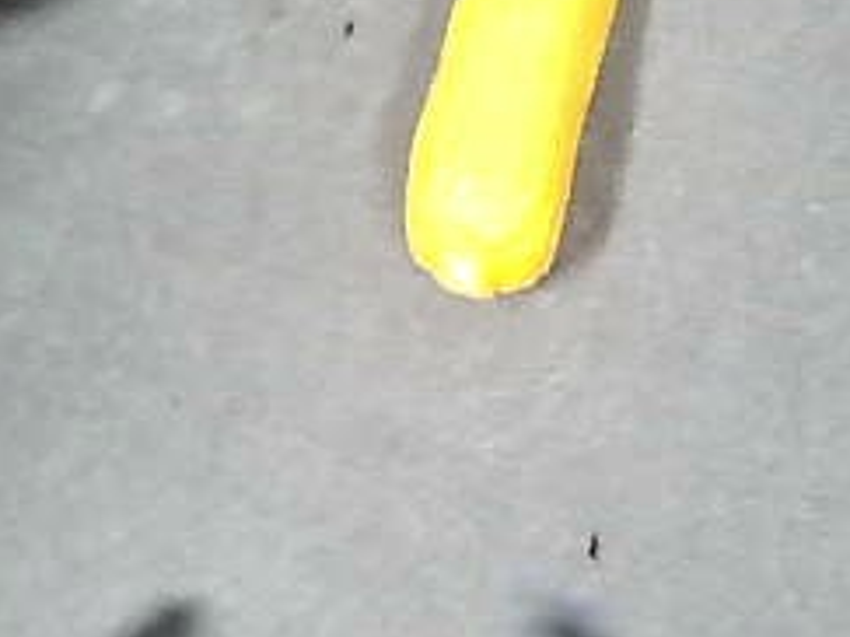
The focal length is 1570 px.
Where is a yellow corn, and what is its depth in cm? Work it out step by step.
Location: (536, 5)
Edges: (444, 42), (597, 79)
Span in pixels = sqrt((597 - 444)^2 + (79 - 42)^2) = 157 px
Real span: about 4.0 cm
Depth = focal length * real span / span in pixels = 1570 * 4.0 / 157 = 40.0 cm
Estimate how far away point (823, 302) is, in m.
0.383
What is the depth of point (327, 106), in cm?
43.7
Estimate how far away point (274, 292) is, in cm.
42.1
